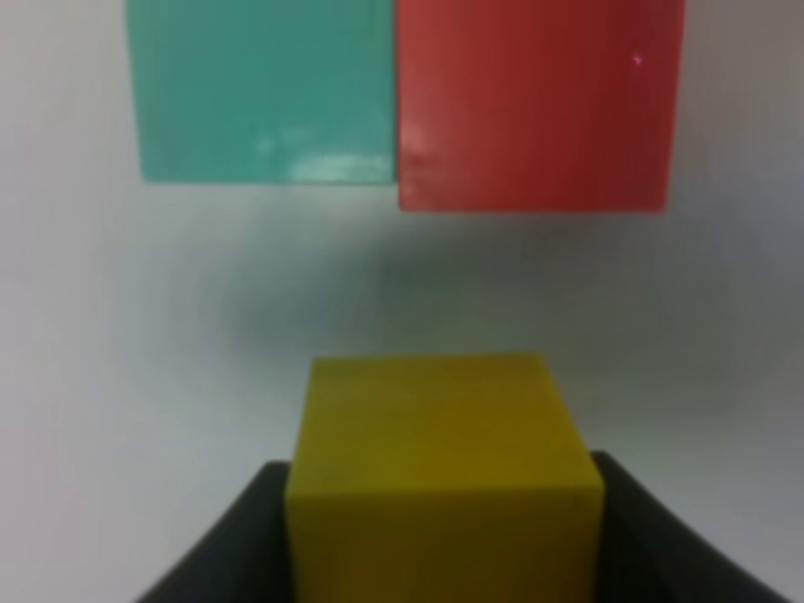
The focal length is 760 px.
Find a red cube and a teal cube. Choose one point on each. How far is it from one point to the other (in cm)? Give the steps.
Red cube: at (540, 102), depth ≈ 11.1 cm
Teal cube: at (258, 89), depth ≈ 11.3 cm
Offset in the image plane ≈ 4.1 cm
Depth offset = 11.3 - 11.1 = 0.2 cm
Straight-line distance = sqrt(offset in the image plane^2 + depth offset^2) = sqrt(4.1^2 + 0.2^2) = 4.1 cm
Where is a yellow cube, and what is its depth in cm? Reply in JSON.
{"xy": [440, 435], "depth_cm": 11.3}
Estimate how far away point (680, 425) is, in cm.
16.2
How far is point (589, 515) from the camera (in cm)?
10.4
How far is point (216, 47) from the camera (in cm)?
11.2
